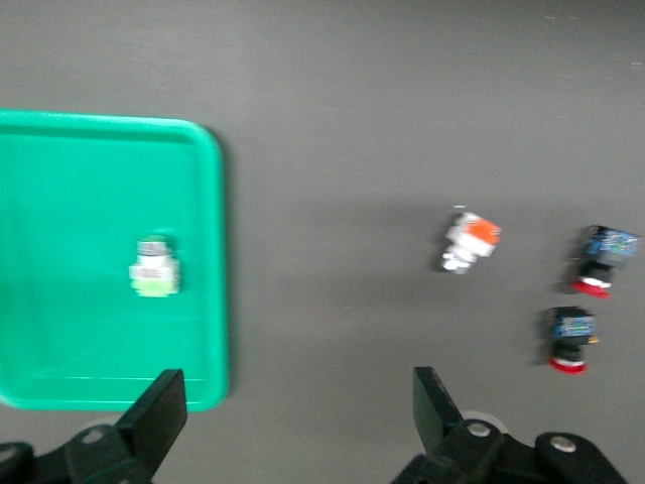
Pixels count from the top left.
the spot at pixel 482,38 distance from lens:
38.1 centimetres
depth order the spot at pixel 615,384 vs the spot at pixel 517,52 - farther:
the spot at pixel 615,384
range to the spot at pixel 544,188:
42.9 centimetres
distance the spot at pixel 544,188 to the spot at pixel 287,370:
36.6 centimetres
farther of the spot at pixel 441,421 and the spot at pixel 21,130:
the spot at pixel 21,130
